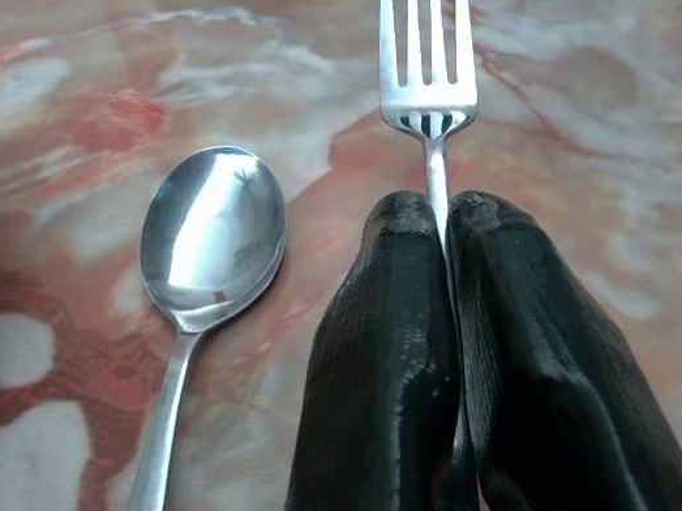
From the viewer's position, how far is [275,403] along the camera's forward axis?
0.127 metres

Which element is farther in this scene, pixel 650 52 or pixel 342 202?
pixel 650 52

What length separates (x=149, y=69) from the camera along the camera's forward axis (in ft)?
0.794

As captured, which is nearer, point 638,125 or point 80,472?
point 80,472

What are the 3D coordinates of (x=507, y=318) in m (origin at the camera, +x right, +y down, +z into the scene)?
(0.020, 0.008, 0.063)

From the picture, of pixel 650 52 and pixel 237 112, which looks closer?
pixel 237 112

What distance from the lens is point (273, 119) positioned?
0.214 metres

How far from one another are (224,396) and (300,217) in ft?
0.212

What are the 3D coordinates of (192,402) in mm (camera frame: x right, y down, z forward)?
(-35, 35, 127)

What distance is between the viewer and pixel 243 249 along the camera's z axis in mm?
147

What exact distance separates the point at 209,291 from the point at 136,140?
0.094 m

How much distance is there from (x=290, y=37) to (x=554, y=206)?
17.1 cm

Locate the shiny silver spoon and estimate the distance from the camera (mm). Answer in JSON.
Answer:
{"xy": [207, 239], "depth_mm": 146}

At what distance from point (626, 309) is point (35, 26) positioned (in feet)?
1.002

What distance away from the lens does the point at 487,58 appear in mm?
263

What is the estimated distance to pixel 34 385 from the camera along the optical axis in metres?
0.131

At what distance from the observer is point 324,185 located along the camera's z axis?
0.183m

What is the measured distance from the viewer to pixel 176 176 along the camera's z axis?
161mm

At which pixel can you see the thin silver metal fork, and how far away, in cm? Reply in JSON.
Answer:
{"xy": [429, 98], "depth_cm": 12.3}
